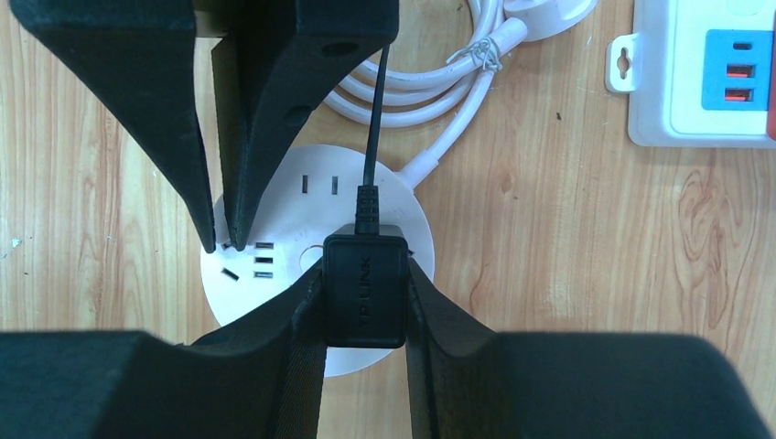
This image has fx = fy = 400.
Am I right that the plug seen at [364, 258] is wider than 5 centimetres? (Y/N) N
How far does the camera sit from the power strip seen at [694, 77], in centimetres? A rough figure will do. 17
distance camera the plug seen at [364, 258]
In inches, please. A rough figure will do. 5
